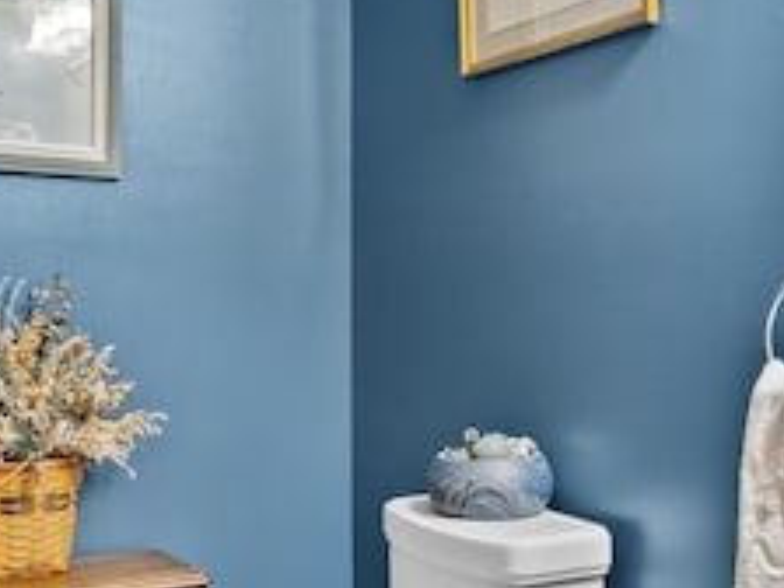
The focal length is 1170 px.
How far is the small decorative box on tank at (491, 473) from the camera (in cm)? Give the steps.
Edge pixels: (427, 473), (554, 473)
Physical size ≈ 19.2 cm
Apparent size = 554 - 427 = 127 px
Distance = focal length × physical size / apparent size = 1170 × 19.2 / 127 = 176.9 cm
